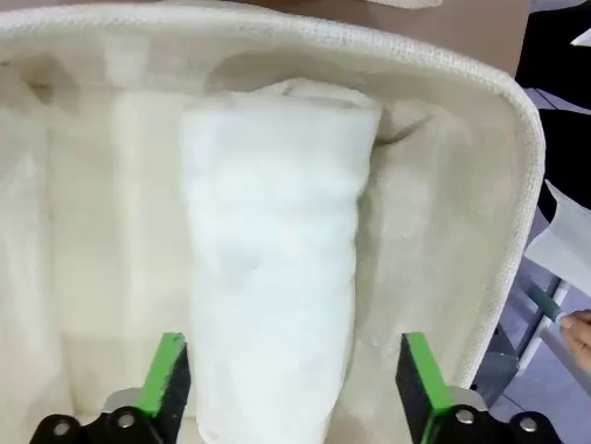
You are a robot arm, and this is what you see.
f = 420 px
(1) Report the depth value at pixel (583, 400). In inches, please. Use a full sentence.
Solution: In this image, the depth of pixel (583, 400) is roughly 62.8 in.
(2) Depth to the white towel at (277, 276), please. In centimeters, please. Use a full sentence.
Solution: The white towel at (277, 276) has a depth from the camera of 17.7 cm.
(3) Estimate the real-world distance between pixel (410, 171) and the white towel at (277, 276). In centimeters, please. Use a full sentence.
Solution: The Euclidean distance from pixel (410, 171) to the white towel at (277, 276) measures 8.9 cm.
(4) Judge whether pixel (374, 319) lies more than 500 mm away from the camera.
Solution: No
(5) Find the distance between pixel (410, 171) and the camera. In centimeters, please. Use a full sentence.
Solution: In camera coordinates, pixel (410, 171) has a depth of 21.2 cm.
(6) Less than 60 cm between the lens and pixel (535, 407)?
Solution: No
